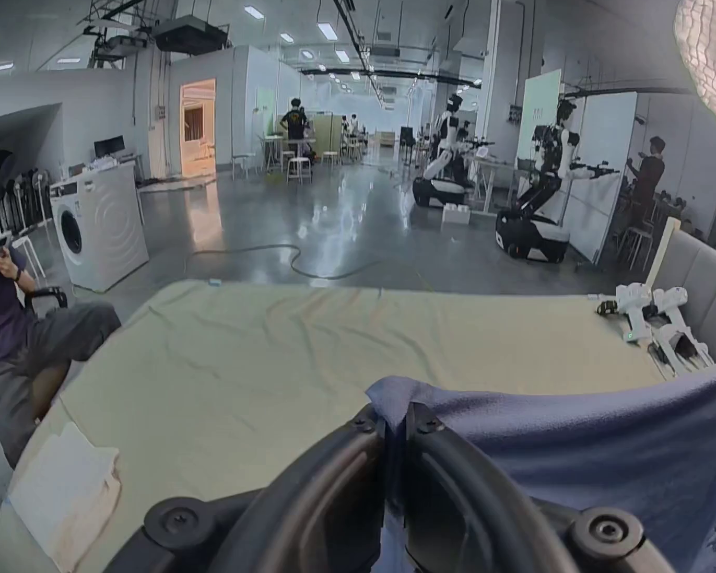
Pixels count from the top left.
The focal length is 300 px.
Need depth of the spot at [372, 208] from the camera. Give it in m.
3.651 meters.

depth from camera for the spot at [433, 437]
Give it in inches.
3.1 inches.

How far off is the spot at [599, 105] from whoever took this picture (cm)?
193.6 centimeters.

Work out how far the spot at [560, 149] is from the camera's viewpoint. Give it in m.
1.922 meters.

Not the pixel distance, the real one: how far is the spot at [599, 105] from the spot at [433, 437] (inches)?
140.8 inches.

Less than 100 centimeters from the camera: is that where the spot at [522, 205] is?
No.

